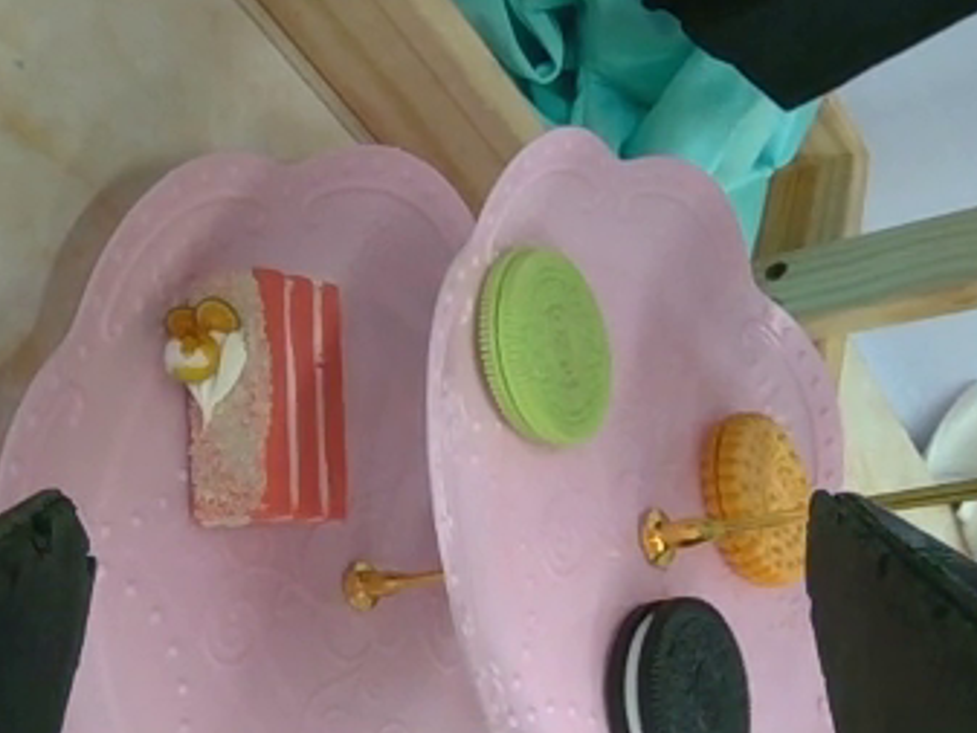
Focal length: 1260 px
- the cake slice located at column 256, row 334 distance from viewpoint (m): 0.32
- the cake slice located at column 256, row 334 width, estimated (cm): 4
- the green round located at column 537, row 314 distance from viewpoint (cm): 28
